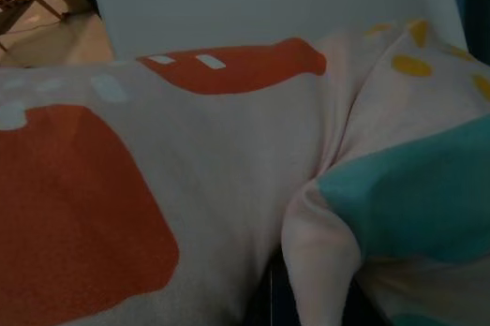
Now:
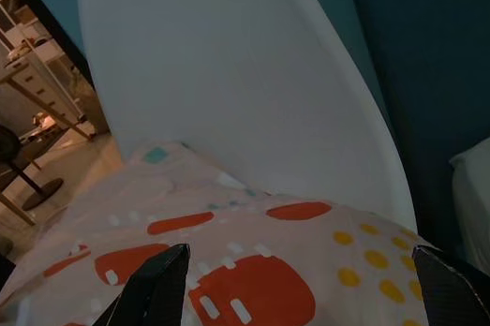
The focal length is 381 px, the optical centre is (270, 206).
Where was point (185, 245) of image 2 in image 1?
on the gripper
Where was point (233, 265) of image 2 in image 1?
moved
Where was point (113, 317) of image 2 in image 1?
on the gripper
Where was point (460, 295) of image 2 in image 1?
on the gripper
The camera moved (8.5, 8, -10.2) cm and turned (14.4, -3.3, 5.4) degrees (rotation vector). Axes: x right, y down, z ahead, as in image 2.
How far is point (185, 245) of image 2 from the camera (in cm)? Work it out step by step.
Match in image 1: it moves with the camera, so can't triangulate
Estimated depth ~ 11.0 cm
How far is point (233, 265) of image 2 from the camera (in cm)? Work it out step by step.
Match in image 1: it moved, so can't triangulate
Estimated depth ~ 24.1 cm
